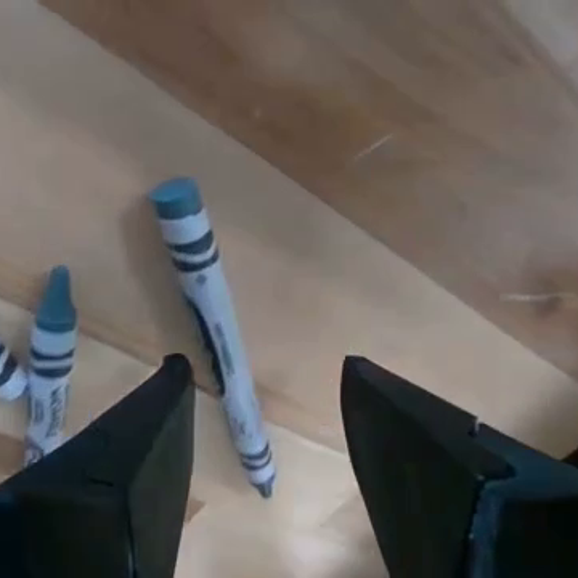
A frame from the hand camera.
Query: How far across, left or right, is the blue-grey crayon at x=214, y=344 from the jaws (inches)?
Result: left 0.5 inches
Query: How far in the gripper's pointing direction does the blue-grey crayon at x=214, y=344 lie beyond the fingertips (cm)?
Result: 0.7 centimetres
